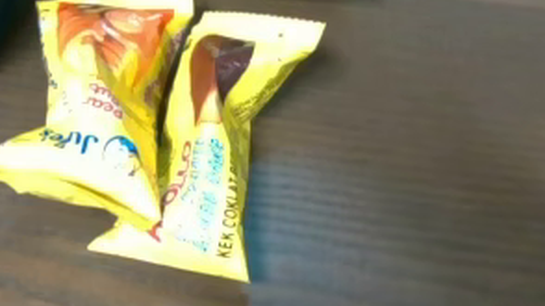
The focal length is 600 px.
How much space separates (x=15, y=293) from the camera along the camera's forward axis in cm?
19.3

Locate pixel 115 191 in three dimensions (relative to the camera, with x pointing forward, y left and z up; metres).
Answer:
(0.183, 0.048, -0.012)

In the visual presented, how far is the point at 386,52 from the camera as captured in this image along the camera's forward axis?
0.265m

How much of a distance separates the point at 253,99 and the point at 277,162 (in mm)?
26

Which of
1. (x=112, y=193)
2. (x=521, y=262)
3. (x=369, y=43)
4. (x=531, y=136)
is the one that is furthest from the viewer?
(x=369, y=43)

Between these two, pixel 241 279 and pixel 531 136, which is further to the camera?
pixel 531 136

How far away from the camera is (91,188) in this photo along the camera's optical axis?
0.182 meters

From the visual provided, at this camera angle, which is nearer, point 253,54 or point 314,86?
point 253,54

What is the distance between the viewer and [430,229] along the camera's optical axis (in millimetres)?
218

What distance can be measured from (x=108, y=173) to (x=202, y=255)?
39 millimetres

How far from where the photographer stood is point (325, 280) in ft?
0.668

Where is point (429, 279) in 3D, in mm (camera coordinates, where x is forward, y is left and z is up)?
(207, -54, -43)

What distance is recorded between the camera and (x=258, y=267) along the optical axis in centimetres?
20.4

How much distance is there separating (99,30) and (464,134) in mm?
146

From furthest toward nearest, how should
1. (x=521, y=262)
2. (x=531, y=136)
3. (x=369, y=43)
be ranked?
(x=369, y=43), (x=531, y=136), (x=521, y=262)

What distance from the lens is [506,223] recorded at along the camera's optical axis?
222mm

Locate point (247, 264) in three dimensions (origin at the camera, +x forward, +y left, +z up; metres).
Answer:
(0.204, 0.009, -0.038)

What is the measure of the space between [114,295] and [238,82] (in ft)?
0.281

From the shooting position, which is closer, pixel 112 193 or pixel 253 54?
pixel 112 193

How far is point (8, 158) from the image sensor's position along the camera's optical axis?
7.18 inches

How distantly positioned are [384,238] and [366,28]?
103mm

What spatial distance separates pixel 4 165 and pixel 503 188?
17.7cm

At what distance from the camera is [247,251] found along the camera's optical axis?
0.208 m
